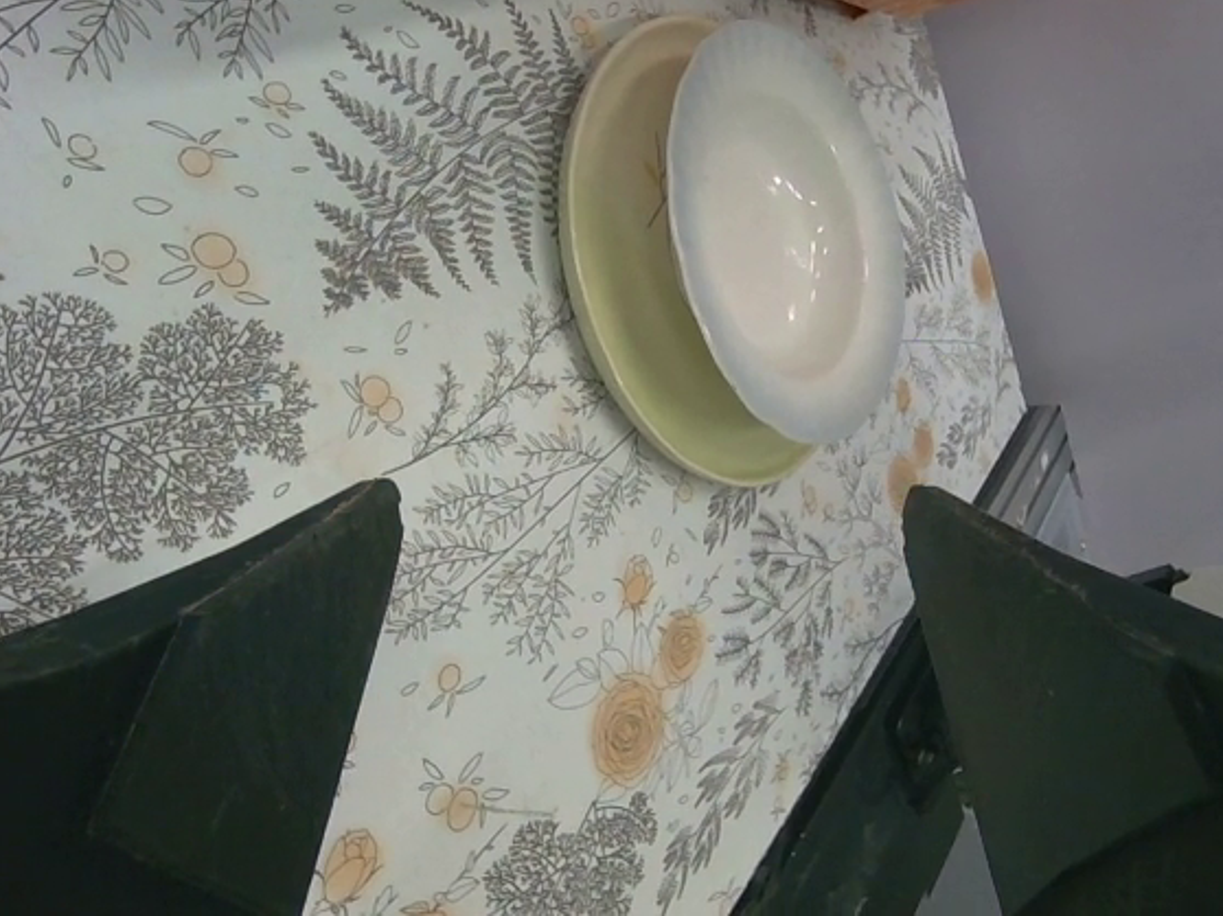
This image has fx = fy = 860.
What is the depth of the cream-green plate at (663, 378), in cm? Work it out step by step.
Physical size ≈ 18.0 cm
Opposite edges: (616, 46), (715, 478)
Size in the image = √((715 - 616)² + (478 - 46)²) = 443 px
Depth = focal length · physical size / size in the image = 860 · 18.0 / 443 = 34.9 cm
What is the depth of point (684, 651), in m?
0.359
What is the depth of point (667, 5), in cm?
38.9
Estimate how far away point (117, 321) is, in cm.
21.1
